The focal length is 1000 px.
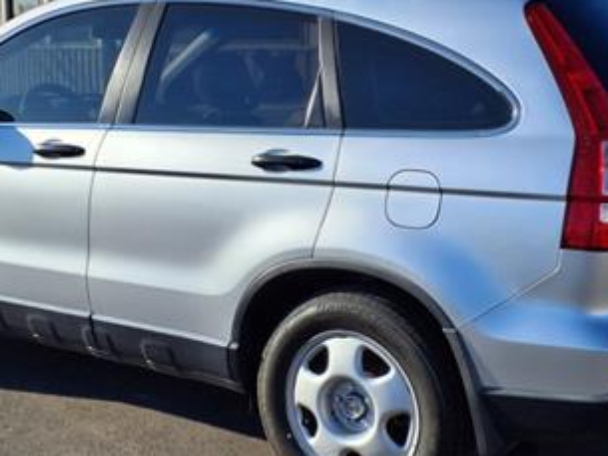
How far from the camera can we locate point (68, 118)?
392cm

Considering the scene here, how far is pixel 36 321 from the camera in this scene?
13.3ft

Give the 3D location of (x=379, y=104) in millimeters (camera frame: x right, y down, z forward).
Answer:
(241, -394, 3188)

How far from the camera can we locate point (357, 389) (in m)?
3.27

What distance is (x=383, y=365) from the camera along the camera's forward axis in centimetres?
323

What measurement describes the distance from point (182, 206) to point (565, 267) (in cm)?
135

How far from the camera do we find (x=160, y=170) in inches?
140

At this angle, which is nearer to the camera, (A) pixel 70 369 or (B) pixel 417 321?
(B) pixel 417 321

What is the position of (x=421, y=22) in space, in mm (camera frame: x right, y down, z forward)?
(373, -652, 3170)

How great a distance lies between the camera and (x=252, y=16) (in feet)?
11.7

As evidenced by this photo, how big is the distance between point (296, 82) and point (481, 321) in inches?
40.6

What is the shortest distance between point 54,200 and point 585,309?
2.05m

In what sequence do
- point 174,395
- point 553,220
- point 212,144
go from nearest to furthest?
point 553,220 < point 212,144 < point 174,395

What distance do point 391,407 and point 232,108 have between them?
1.16 metres

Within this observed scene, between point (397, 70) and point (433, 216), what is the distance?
508 mm

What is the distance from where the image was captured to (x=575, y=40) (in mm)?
3015

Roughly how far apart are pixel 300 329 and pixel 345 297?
21cm

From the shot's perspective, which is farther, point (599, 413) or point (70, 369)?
point (70, 369)

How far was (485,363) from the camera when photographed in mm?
2976

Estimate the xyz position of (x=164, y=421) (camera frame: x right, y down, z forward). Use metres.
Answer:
(-0.58, 0.80, 4.19)

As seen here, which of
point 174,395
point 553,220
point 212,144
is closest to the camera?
point 553,220

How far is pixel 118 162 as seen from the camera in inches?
145

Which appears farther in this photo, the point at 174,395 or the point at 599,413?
the point at 174,395
